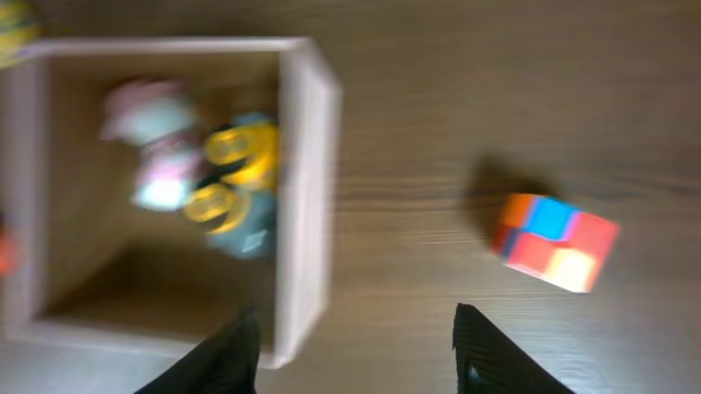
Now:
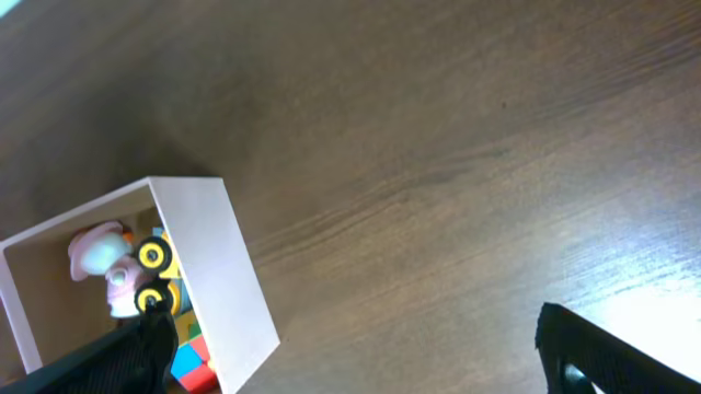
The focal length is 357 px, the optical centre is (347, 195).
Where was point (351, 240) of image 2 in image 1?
[462, 221]
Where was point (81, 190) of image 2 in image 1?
[143, 33]
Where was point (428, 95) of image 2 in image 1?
[629, 93]
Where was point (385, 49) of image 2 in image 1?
[601, 17]
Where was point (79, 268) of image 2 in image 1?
[121, 124]
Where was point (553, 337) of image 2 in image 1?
on the gripper
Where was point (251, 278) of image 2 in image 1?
[324, 219]
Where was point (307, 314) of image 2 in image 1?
[372, 285]
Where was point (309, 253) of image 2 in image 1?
[405, 217]
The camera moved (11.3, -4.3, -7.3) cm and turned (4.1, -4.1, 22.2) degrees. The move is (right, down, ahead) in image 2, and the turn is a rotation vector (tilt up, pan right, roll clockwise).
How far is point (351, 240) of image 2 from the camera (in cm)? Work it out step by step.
Same point in image 1: (462, 221)
Lens distortion: small
Without the rotation = (462, 221) rotated by (-4.1, 4.1, -22.2) degrees = (497, 195)
Shift in x = 497 - 351 = 146 px
Pixels from centre = 497 - 347 = 150 px
Depth = (focal length × move right - pixels from centre × move ahead) / shift = (357 × 11.3 - 150 × (-7.3)) / 146 = (4034.1 - (-1095)) / 146 = 5129.1 / 146 = 35.1 cm
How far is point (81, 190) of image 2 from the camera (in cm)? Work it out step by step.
Same point in image 1: (143, 33)
Lens distortion: small
Without the rotation = (143, 33) rotated by (-4.1, 4.1, -22.2) degrees = (141, 146)
Shift in x = 141 - 81 = 60 px
Pixels from centre = 141 - 347 = -206 px
Depth = (focal length × move right - pixels from centre × move ahead) / shift = (357 × 11.3 - (-206) × (-7.3)) / 60 = (4034.1 - 1503.8) / 60 = 2530.3 / 60 = 42.2 cm
